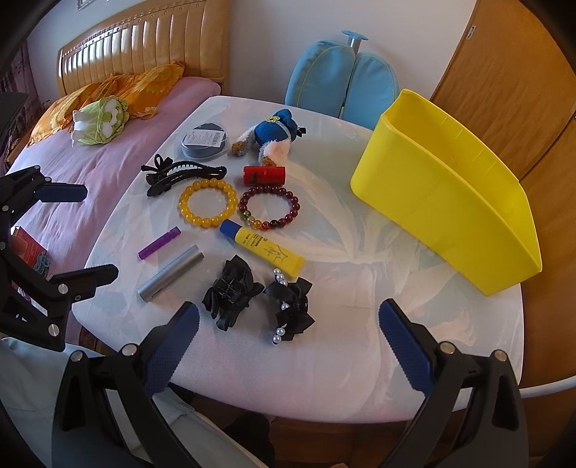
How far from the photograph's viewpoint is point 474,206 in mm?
188

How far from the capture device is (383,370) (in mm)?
195

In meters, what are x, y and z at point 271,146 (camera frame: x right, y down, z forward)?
(-0.026, -0.126, 0.280)

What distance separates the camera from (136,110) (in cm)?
64.3

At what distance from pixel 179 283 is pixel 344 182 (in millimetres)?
257

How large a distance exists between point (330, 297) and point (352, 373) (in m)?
0.087

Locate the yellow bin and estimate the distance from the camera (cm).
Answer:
[450, 202], 20.8 cm

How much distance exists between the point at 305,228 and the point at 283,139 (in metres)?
0.135

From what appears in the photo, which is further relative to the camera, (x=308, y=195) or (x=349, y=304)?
(x=308, y=195)

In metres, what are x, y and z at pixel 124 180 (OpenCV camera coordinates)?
(-0.531, -0.190, 0.537)

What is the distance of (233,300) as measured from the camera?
0.189 m

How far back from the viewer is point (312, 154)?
330 mm

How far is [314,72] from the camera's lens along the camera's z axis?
1.956 ft

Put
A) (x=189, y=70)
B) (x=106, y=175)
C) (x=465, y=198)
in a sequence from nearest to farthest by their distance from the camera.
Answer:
(x=465, y=198) → (x=106, y=175) → (x=189, y=70)

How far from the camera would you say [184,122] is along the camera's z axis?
0.337m

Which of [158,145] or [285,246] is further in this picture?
[158,145]

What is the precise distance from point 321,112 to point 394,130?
0.634 metres

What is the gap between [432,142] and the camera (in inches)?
13.72
